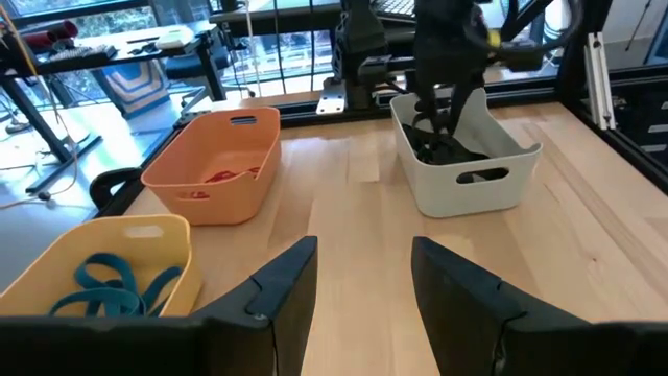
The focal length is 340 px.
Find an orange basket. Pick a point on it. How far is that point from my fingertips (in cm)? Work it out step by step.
Where the fingertips would meet: at (368, 250), depth: about 11.0 cm
Orange basket: at (225, 193), depth: about 40.5 cm
Forward = object depth - fingertip depth = 40.5 - 11.0 = 29.5 cm
Right of the fingertips: about -14.3 cm
Down from the fingertips: about -1.6 cm
Straight-line distance = sqrt(forward^2 + right^2 + down^2) = sqrt(29.5^2 + (-14.3)^2 + (-1.6)^2) = 32.8 cm
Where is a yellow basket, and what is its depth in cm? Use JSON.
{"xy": [147, 239], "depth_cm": 36.8}
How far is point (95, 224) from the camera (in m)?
0.359
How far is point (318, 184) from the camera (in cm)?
49.1
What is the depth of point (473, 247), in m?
0.364
